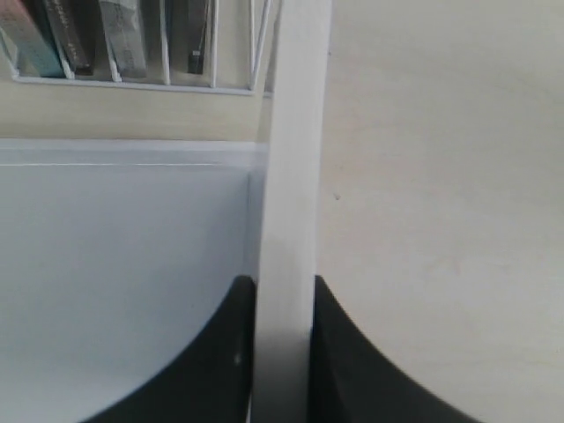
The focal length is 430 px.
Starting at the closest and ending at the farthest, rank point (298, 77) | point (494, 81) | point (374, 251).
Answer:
point (298, 77)
point (374, 251)
point (494, 81)

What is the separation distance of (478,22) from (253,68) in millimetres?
194

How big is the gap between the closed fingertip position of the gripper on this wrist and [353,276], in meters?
0.198

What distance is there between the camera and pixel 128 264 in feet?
0.917

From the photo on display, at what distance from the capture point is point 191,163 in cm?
29.5

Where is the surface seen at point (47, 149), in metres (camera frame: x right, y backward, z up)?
(-0.151, -0.283, 0.028)

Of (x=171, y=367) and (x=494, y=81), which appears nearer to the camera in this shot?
(x=171, y=367)

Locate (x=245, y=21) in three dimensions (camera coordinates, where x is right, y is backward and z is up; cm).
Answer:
(-2.6, -32.7, 12.9)

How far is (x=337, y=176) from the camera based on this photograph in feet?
1.049

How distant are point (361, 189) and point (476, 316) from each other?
124 millimetres

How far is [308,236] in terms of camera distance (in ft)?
0.320

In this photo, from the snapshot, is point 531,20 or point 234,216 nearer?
point 234,216

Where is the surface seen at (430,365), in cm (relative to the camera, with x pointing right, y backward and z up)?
(10.5, -30.8, -12.1)

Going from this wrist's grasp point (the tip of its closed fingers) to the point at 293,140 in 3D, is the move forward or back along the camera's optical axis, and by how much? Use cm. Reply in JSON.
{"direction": "back", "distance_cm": 2.1}

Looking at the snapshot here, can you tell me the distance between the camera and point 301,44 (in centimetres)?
10.2

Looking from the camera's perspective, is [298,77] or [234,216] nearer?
[298,77]

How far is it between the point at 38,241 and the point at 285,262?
0.234m

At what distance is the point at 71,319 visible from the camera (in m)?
0.268

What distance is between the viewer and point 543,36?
1.216 ft

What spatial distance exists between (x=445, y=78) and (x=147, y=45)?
0.227 metres

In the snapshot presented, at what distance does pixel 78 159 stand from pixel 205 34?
0.377 ft

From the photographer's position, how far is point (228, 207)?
0.969ft

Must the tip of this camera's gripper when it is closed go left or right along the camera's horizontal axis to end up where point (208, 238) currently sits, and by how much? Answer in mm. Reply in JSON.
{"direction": "left", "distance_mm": 48}

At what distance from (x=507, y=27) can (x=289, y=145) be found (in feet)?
1.147

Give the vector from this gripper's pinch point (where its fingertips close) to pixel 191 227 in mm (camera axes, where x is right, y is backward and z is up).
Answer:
(-59, -169, 9)

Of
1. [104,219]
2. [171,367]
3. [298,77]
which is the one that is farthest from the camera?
[104,219]

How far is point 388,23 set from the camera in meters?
0.347
